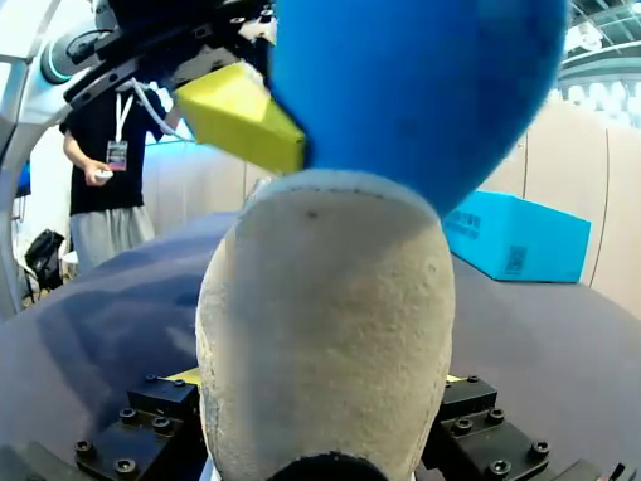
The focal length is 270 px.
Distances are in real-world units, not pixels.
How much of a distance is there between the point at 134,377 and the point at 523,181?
2.26m

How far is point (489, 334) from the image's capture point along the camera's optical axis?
0.21 meters

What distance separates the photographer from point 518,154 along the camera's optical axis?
1521 mm

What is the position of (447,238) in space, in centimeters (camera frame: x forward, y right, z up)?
(54.3, 28.2, 0.9)

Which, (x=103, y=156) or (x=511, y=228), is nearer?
(x=511, y=228)

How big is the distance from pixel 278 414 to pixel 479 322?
26.2 cm

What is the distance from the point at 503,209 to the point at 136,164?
119.6 centimetres

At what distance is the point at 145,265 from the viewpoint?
0.33 m

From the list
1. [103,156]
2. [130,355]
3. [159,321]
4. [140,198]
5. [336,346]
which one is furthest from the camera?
[140,198]

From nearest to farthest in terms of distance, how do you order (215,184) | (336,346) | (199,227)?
(336,346) < (199,227) < (215,184)

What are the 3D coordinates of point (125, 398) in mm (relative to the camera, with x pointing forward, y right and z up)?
(106, -119, -92)

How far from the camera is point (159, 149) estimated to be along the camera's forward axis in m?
1.75

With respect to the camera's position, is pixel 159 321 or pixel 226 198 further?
pixel 226 198

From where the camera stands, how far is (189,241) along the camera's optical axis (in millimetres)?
472

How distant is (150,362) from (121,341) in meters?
0.04

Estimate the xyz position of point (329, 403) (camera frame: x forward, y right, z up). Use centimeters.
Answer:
(4.6, 0.2, -3.3)

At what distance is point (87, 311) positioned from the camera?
0.19 meters

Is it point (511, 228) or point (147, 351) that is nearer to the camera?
point (147, 351)

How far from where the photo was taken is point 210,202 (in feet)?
6.30

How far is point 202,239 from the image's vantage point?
48.7 cm

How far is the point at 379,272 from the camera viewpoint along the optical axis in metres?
0.05

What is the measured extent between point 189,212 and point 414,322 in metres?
2.15

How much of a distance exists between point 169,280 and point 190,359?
163 mm
